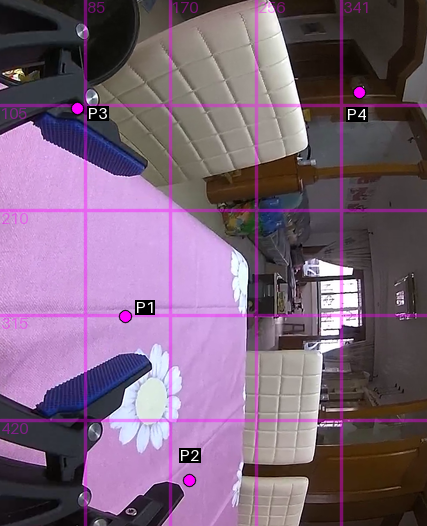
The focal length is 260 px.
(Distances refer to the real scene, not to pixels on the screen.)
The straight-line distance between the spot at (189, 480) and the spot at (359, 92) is two thousand nine hundred seventeen millimetres.
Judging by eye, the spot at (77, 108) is sixty-two millimetres from the camera.
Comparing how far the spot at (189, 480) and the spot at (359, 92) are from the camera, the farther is the spot at (359, 92).
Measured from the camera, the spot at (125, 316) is two hundred forty-nine millimetres away.
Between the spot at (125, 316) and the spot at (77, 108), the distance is two hundred seventeen millimetres.
